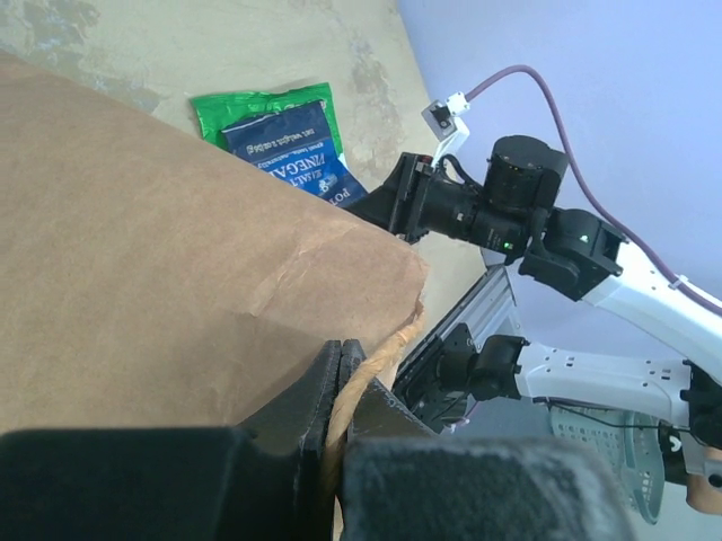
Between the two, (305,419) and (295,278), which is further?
(295,278)

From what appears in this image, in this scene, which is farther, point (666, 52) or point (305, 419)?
point (666, 52)

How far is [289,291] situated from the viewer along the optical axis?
0.182 m

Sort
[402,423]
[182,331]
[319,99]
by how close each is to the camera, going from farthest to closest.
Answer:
[319,99]
[182,331]
[402,423]

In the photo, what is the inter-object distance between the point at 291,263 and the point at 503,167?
27.2cm

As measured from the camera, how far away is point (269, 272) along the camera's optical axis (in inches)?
7.39

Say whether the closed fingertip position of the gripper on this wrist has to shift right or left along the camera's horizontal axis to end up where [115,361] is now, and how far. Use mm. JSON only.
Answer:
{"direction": "left", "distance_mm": 89}

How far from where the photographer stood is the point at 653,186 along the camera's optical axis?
2.220 ft

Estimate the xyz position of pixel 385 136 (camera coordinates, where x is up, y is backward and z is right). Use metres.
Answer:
(0.215, -0.684, 0.029)

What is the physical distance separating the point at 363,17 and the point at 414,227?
0.404 metres

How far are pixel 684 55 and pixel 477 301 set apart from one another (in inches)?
18.78

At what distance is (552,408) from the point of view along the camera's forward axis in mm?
988

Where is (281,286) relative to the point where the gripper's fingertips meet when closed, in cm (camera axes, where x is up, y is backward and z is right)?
(2.0, -3.6, -2.7)

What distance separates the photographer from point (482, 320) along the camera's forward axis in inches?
32.84

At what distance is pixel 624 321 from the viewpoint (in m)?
0.813

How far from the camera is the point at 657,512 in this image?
0.929 meters

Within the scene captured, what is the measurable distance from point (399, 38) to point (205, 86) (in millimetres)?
402

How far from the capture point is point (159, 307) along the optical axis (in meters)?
0.179

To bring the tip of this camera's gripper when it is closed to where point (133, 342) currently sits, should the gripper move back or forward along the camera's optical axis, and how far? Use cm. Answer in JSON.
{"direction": "forward", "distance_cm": 2.4}

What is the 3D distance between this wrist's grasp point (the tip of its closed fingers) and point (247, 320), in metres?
0.049

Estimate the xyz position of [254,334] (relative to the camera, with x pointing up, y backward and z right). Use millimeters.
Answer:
(-24, -173, -44)

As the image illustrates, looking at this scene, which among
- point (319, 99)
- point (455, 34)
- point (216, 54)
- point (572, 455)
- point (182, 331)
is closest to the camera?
point (572, 455)

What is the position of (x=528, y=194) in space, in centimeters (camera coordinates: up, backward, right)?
(7.4, -40.2, 14.9)

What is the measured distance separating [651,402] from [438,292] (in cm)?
34.5

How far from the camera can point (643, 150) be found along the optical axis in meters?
0.664
